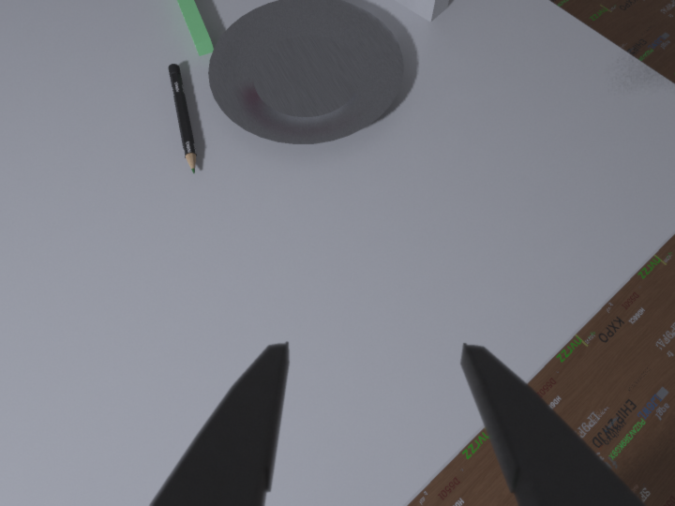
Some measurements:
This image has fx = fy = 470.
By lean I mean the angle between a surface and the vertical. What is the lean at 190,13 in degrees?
90 deg
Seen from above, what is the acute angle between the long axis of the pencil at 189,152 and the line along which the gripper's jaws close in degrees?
74 deg
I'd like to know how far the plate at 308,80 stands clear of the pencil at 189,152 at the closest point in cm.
2.6 cm
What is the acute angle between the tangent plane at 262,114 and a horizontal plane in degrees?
20 deg
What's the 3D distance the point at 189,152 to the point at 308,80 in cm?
12.5 cm
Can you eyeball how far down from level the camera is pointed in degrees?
66 deg
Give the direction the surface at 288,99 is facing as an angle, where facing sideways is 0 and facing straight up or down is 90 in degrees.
90 deg
